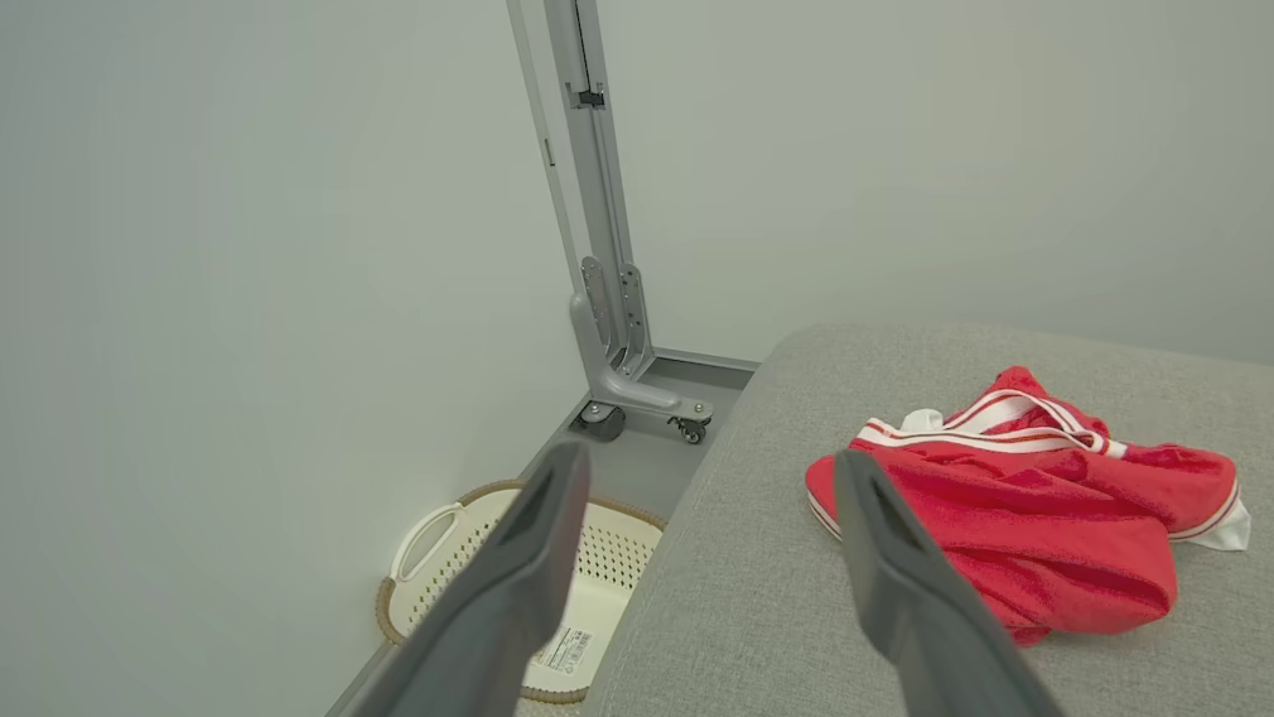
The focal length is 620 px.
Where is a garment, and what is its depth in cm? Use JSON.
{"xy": [1052, 506], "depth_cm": 31.2}
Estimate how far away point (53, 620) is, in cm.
38.0
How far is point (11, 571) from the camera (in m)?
0.36
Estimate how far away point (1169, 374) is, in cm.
47.7
